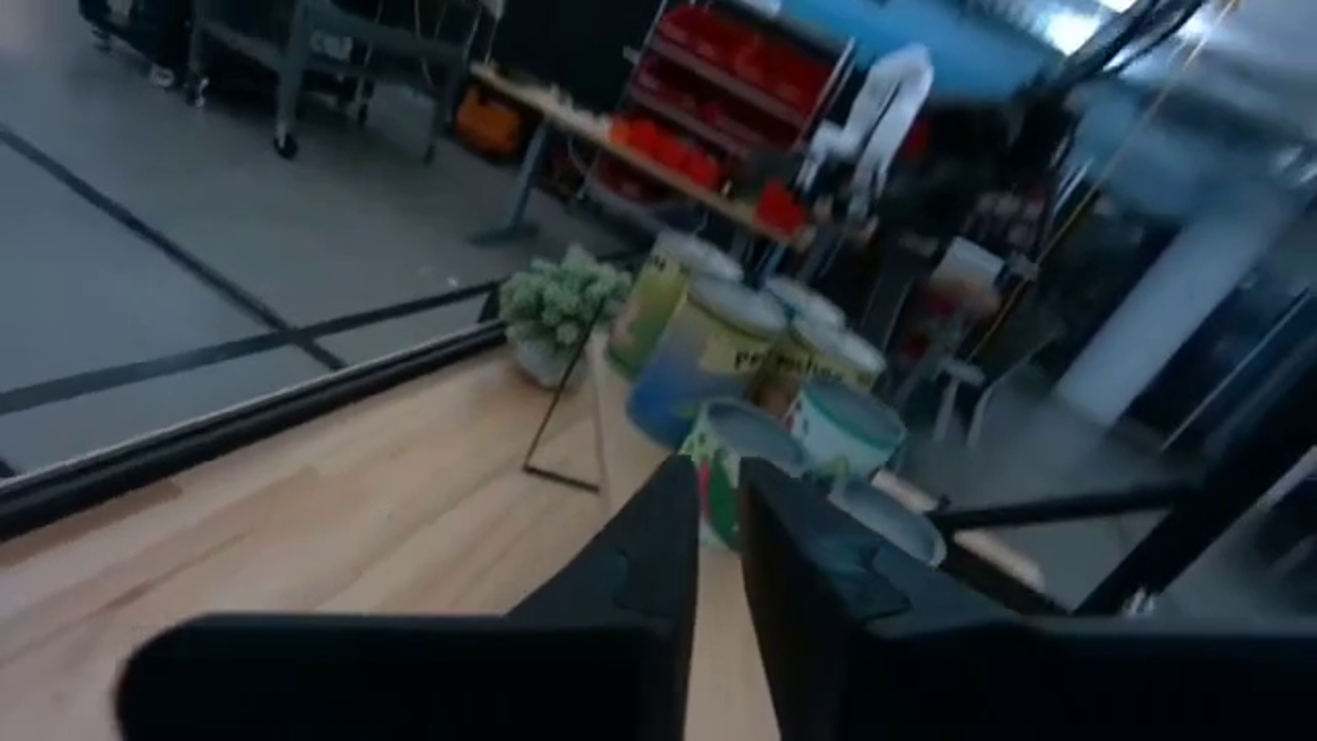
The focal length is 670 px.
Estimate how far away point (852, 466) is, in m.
0.364
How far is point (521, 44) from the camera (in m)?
4.136
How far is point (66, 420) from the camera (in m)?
1.507
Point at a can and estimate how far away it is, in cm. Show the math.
Pixel: (729, 322)
Edges: (661, 339), (746, 388)
Size in pixels = √((746 - 661)² + (388 - 339)²) = 98 px
Real size ≈ 6.1 cm
Distance = focal length · real size / size in pixels = 670 · 6.1 / 98 = 41.7 cm
